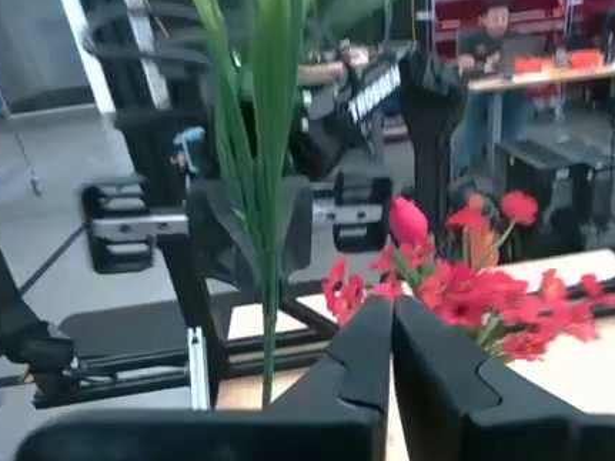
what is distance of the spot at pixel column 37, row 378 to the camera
Approximately 0.707 m.

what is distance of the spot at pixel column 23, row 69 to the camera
Approximately 4.882 m.

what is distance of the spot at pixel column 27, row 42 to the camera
Approximately 4.804 m.

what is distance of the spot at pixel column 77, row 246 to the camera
Approximately 3.151 m.

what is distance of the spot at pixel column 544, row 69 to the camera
Approximately 2.760 m.

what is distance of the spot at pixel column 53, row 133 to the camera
Approximately 5.577 m.

